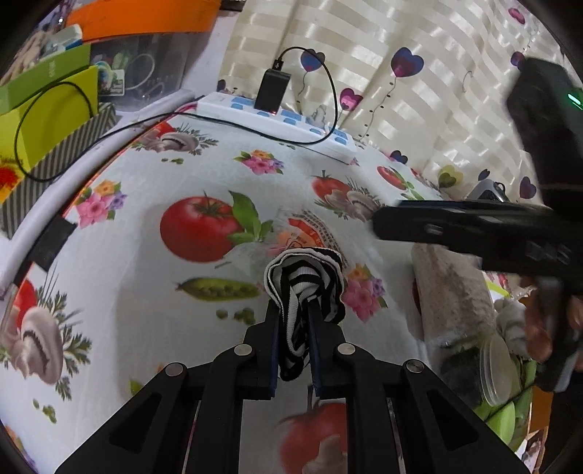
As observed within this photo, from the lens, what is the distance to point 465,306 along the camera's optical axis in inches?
5.53

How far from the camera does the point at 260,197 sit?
0.209 m

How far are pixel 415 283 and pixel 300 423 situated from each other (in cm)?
18.6

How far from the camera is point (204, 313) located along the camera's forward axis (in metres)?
0.129

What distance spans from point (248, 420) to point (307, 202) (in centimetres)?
19.9

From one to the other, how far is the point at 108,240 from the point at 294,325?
5.81 inches

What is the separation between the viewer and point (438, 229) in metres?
0.090

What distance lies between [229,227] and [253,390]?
13.3cm

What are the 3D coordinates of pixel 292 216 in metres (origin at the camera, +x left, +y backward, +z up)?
(-0.002, -0.208, 0.029)

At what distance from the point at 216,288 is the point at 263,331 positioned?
65 millimetres

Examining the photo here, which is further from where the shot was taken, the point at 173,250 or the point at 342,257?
the point at 342,257

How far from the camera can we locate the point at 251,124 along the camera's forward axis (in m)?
0.287

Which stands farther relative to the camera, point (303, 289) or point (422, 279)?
point (422, 279)

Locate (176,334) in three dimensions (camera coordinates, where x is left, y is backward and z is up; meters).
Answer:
(0.069, -0.115, -0.052)

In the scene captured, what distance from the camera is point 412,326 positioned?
0.590 ft

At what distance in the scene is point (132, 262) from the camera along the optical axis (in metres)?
0.128

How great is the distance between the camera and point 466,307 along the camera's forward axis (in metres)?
0.139

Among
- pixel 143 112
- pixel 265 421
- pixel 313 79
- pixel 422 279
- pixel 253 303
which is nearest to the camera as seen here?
pixel 265 421

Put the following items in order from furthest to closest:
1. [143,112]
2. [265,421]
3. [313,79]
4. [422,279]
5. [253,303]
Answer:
[313,79] > [143,112] > [422,279] > [253,303] > [265,421]

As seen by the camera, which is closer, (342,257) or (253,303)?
(253,303)

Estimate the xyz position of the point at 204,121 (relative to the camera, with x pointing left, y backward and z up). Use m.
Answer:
(0.125, -0.273, 0.185)

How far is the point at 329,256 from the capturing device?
0.125 m

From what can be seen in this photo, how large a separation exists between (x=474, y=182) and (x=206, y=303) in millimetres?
645
